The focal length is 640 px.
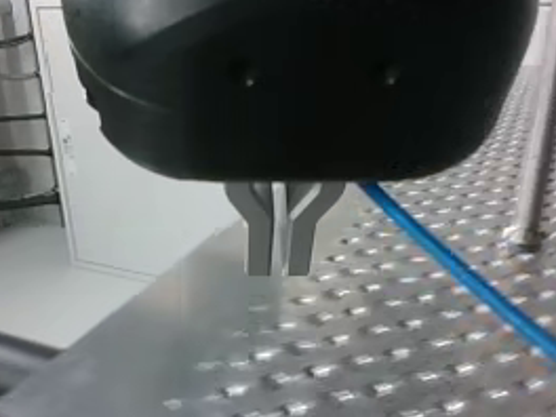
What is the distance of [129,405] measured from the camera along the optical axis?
0.18 m

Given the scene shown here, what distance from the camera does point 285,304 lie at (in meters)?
0.24

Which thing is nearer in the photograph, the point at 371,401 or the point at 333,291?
the point at 371,401

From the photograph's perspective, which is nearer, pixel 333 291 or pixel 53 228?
pixel 333 291

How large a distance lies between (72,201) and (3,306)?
32.3 cm

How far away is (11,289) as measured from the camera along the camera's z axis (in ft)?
5.34

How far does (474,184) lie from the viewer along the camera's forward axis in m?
0.37

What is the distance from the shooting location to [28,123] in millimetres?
1900

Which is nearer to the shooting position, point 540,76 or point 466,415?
point 466,415

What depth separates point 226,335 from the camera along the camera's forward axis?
22.1 centimetres

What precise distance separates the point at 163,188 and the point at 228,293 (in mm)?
1319

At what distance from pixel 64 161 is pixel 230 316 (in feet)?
4.96

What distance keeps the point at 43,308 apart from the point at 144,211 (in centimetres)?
34.4

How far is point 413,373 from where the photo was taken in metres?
0.20

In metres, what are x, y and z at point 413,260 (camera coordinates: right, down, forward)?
(0.058, 0.022, 0.279)

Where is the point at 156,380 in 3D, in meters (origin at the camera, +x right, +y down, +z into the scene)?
(-0.038, 0.054, 0.197)

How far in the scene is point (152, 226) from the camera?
1.60 metres

